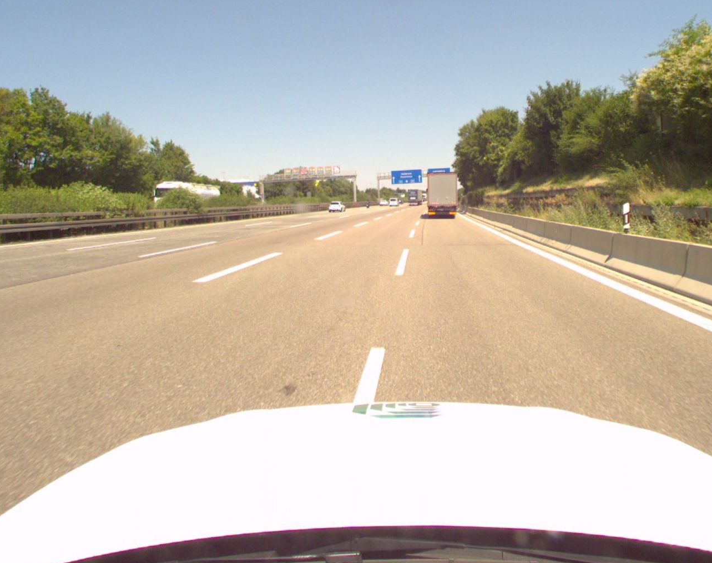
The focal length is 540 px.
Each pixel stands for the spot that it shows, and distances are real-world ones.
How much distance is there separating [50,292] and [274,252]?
25.7ft

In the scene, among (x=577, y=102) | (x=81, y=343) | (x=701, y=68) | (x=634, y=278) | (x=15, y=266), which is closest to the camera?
(x=81, y=343)

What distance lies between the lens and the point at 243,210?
4943 cm

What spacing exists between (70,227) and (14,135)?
3597cm

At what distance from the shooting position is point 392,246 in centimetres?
1889

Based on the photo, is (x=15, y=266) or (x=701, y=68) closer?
(x=701, y=68)

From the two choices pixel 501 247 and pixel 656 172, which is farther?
pixel 501 247

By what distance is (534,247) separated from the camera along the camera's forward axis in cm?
1750

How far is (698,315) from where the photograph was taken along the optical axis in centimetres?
705

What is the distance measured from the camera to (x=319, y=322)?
7272 mm

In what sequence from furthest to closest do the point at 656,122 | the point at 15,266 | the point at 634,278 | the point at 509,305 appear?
the point at 656,122 → the point at 15,266 → the point at 634,278 → the point at 509,305

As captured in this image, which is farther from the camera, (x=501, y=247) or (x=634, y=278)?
(x=501, y=247)

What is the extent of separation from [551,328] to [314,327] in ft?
9.50

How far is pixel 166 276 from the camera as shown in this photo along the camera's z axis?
39.5 ft

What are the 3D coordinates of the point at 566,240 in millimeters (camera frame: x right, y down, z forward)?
(6448, -1255, 15984)

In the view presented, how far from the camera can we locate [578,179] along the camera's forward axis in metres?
21.9

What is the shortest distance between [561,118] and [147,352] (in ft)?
90.3

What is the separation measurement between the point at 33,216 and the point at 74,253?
7217mm

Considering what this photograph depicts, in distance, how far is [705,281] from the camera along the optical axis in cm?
806

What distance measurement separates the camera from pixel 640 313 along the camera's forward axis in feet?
23.9

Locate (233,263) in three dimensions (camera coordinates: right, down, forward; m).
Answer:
(-3.14, -0.53, 14.39)

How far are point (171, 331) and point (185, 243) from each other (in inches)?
610

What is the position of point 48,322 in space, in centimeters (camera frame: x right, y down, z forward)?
(-407, 48, 760)
